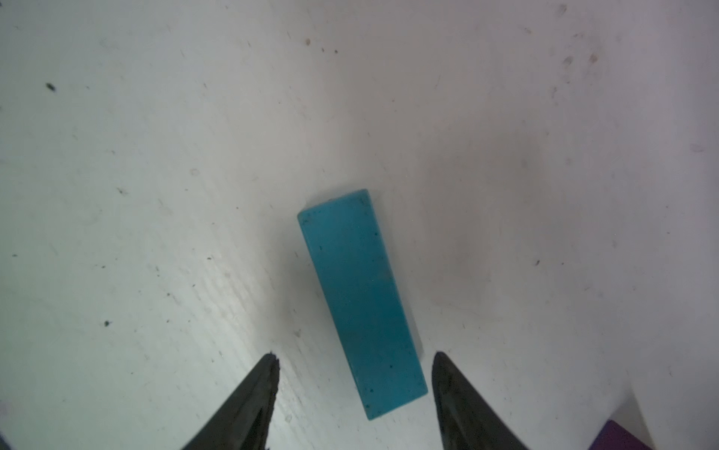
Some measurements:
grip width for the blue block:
3 cm
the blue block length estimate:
9 cm
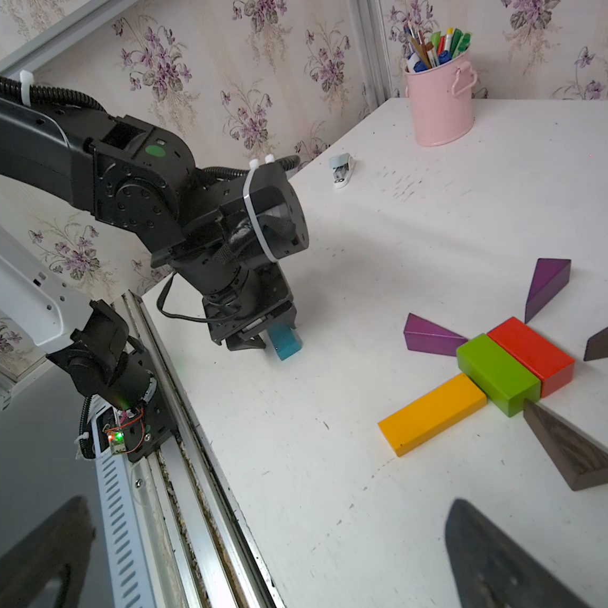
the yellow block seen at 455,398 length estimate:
9 cm
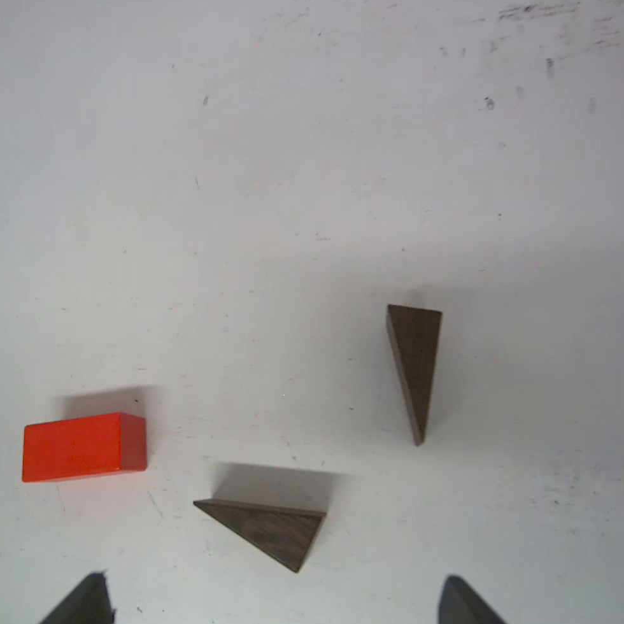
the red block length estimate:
7 cm
